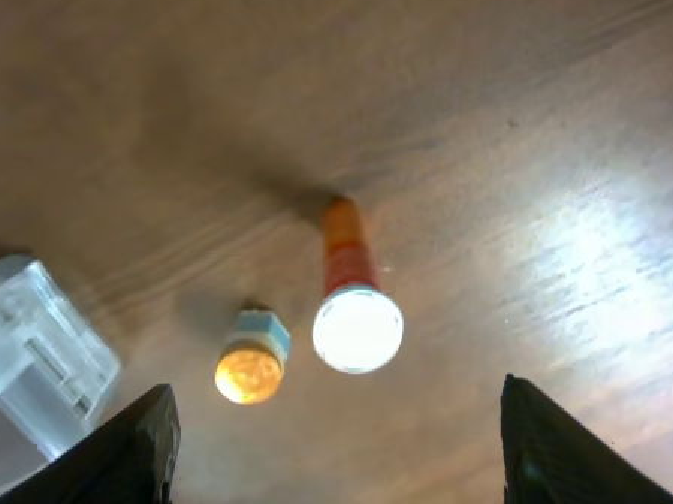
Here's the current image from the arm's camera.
Is it the container at (72, 358) or the orange tube at (353, 286) that is farther from the gripper's fingertips?
A: the container B: the orange tube
A: the container
In camera terms, the target is the orange tube at (353, 286): what left/right, up/down and forward/back move should the small gold-topped jar at (252, 358) make to get there?
A: left by 5 centimetres / up by 5 centimetres / back by 10 centimetres B: right by 5 centimetres / down by 5 centimetres / back by 10 centimetres C: right by 5 centimetres / up by 5 centimetres / back by 10 centimetres D: left by 5 centimetres / down by 5 centimetres / back by 10 centimetres
C: right by 5 centimetres / up by 5 centimetres / back by 10 centimetres
